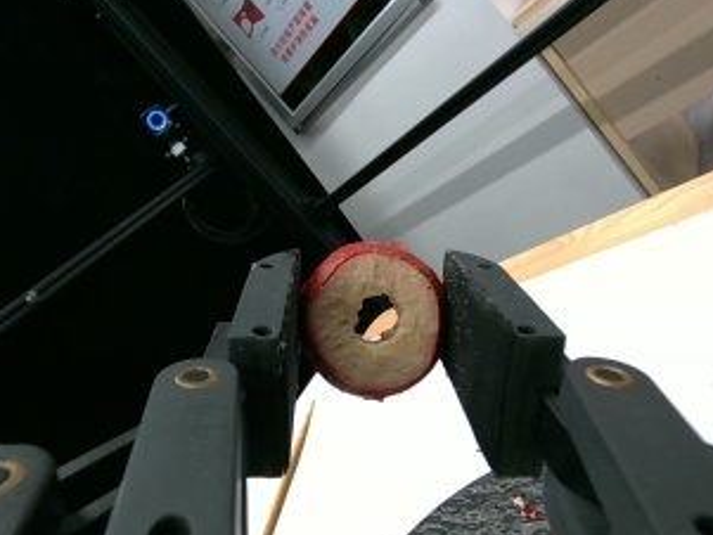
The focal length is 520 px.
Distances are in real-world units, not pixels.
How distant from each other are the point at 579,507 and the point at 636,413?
0.01 meters

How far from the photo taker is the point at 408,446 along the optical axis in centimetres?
36.3

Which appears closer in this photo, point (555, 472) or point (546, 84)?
point (555, 472)

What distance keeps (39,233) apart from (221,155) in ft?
1.82

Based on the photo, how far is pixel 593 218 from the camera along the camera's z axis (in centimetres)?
154.8

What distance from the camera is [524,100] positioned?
4.789 feet

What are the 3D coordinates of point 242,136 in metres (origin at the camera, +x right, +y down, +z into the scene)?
(-0.344, -0.396, 1.534)

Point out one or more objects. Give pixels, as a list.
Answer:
- cored red fruit ring [373,320]

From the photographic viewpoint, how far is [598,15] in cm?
129.8

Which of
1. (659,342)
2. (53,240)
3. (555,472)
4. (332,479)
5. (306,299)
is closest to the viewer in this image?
(555,472)

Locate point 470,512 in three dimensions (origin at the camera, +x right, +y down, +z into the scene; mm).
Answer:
(52, 114, 240)

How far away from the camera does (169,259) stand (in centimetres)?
142.4

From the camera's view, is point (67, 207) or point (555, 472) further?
point (67, 207)

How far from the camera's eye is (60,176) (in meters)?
1.28

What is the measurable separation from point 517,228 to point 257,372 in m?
1.68

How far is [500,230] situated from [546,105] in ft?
1.37

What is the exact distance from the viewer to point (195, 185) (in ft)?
5.02

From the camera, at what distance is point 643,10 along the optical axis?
1.26 meters
